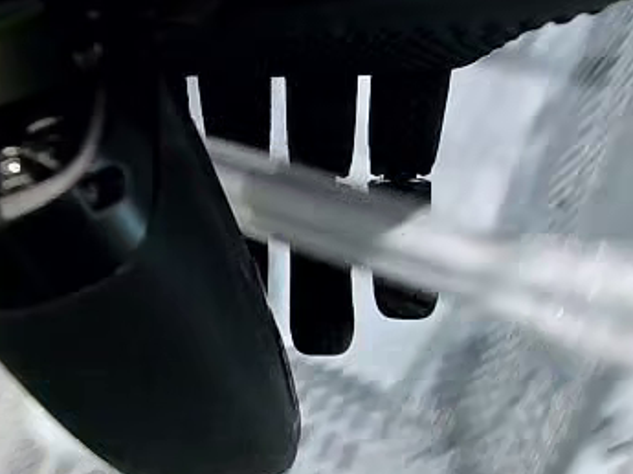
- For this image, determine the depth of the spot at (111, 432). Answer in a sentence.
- The spot at (111, 432) appears at a camera distance of 7.0 cm.
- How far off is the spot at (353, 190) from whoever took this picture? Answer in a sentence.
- The camera sees the spot at (353, 190) at a depth of 10.9 cm.
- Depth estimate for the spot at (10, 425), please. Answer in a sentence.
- From the lens, the spot at (10, 425) is about 58.5 cm away.
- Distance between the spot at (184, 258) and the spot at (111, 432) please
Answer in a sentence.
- The spot at (184, 258) and the spot at (111, 432) are 2.8 cm apart.
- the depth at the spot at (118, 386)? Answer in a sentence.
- From where the picture was taken, the spot at (118, 386) is about 6.4 cm away.
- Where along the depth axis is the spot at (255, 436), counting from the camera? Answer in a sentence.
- The depth of the spot at (255, 436) is 8.5 cm.
